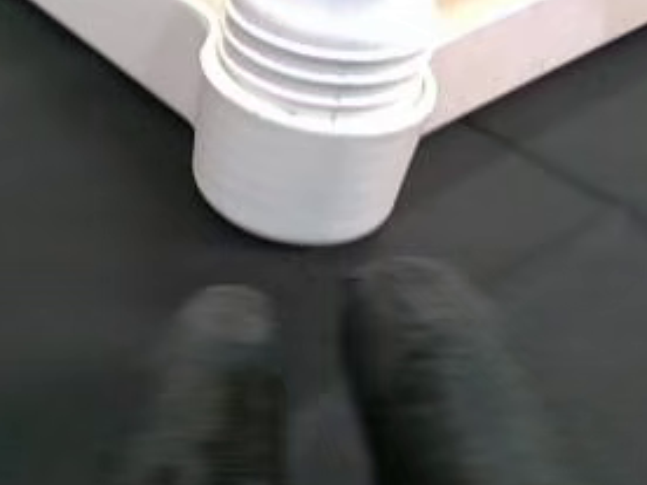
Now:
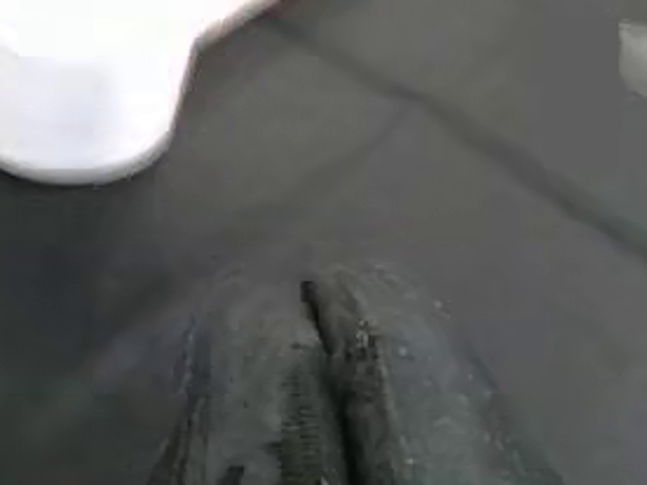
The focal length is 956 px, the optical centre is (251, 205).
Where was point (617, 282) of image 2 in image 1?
out of view
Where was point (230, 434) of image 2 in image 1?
on the gripper
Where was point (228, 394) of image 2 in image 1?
on the gripper
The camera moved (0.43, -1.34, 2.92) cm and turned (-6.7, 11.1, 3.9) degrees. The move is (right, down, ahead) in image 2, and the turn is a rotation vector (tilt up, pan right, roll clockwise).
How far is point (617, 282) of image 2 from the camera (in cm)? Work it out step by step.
In image 1: out of view, so can't triangulate
Estimated depth ≈ 29.1 cm
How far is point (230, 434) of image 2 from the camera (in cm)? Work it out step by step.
In image 1: it moves with the camera, so can't triangulate
Estimated depth ≈ 6.7 cm
